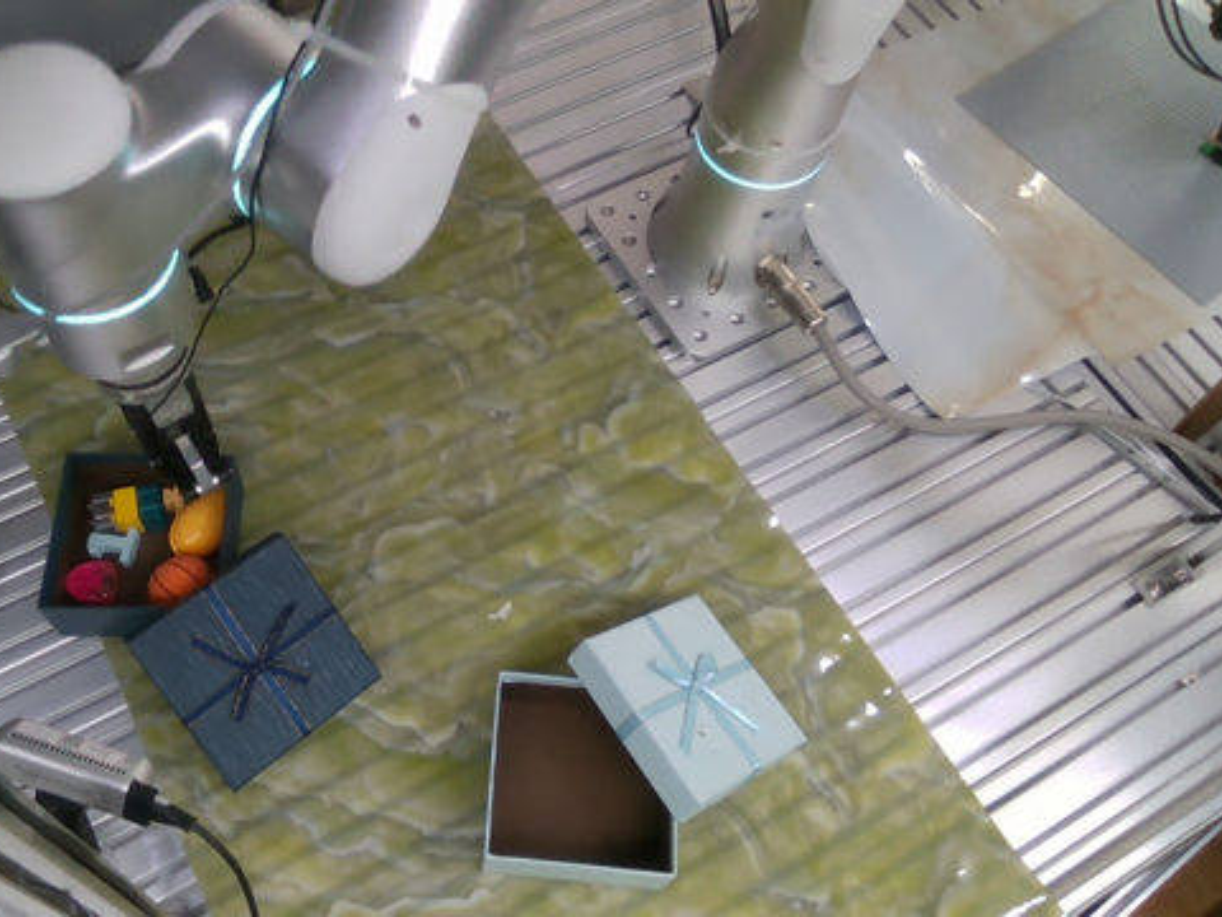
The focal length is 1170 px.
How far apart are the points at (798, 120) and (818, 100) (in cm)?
2.5
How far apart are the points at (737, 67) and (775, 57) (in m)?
0.046
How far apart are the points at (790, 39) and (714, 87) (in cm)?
11.5
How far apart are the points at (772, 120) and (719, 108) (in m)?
0.055
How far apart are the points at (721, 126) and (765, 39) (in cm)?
10.3
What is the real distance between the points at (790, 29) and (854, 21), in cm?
5.0
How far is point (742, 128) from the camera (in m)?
1.031
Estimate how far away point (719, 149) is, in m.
1.068
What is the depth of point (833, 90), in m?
0.981
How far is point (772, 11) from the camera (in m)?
0.928
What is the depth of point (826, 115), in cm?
100.9
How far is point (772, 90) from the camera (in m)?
0.982
